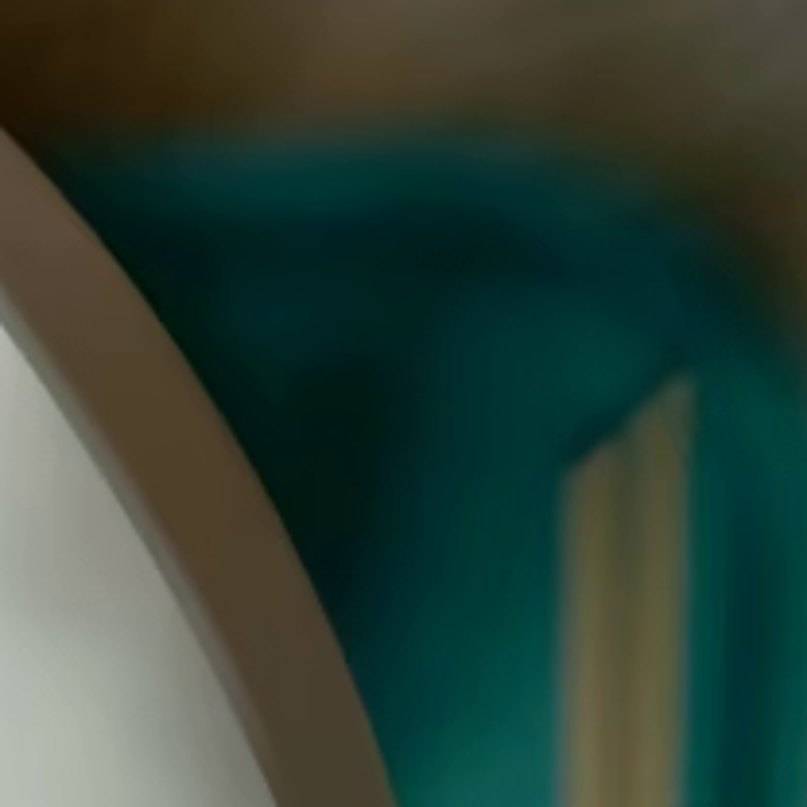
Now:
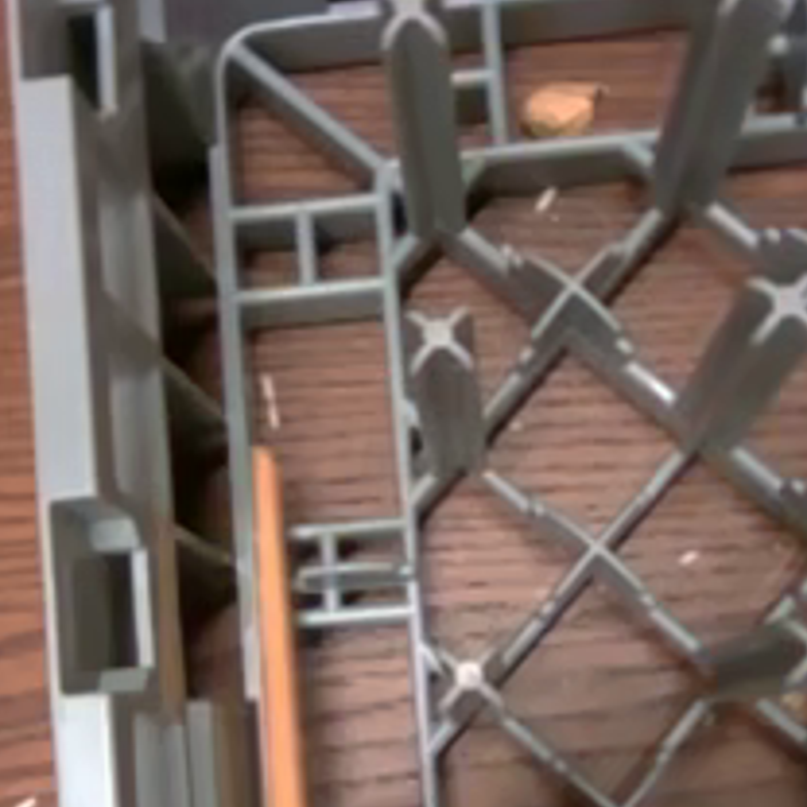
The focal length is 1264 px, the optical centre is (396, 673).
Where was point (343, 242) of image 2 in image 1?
out of view
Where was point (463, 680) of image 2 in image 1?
out of view
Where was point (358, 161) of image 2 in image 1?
out of view
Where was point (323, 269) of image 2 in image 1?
out of view
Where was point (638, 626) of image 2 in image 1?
out of view
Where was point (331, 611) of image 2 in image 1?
out of view
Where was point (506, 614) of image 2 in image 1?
out of view
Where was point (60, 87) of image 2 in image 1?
out of view
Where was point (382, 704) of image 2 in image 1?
out of view
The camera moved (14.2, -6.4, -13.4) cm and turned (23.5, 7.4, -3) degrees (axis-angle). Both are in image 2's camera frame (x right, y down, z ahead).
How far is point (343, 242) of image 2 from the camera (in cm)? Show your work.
Match in image 1: out of view, so can't triangulate
Depth by eye ≈ 28.3 cm
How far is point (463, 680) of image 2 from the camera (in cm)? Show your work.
Match in image 1: out of view, so can't triangulate
Depth by eye ≈ 26.8 cm
